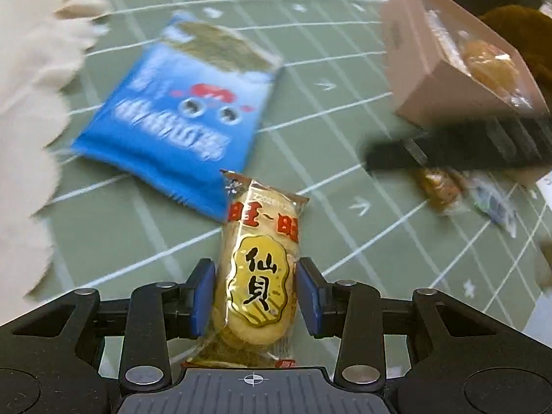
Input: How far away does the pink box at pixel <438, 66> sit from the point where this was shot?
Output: About 25.6 centimetres.
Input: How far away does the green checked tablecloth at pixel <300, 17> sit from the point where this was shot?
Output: About 33.8 centimetres.
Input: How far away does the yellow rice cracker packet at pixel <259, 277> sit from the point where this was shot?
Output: About 14.0 centimetres.
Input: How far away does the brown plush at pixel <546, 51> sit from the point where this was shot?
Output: About 62.3 centimetres.
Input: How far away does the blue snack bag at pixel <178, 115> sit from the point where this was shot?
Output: About 20.6 centimetres.
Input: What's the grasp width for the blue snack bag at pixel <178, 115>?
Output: It measures about 8.9 centimetres.
